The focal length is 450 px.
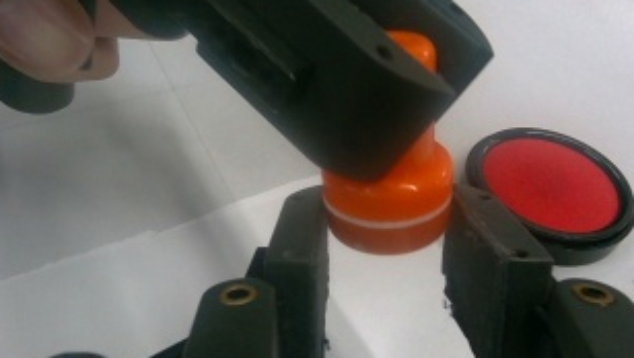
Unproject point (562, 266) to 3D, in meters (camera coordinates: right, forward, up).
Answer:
(0.093, 0.162, -0.033)

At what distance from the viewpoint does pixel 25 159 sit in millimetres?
201

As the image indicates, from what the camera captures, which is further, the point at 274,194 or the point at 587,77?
the point at 587,77

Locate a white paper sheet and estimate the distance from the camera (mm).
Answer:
(120, 282), 158 mm

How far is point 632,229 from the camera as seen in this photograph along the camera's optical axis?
0.531 ft

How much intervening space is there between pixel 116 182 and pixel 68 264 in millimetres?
41

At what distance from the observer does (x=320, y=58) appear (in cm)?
6.8

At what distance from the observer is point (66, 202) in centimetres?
18.4

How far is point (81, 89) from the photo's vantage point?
0.237 meters

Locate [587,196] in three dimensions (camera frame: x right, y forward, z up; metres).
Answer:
(0.109, 0.173, -0.007)

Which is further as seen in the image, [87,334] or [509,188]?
[509,188]

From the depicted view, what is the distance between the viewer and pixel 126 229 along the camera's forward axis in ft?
0.573

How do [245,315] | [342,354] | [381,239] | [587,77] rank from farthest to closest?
[587,77] → [342,354] → [381,239] → [245,315]

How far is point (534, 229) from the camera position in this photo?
15.9 centimetres

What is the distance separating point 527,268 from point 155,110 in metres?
0.201

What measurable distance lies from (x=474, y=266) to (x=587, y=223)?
0.115m

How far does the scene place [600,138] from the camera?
0.218 m

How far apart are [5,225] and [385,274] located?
14.4cm
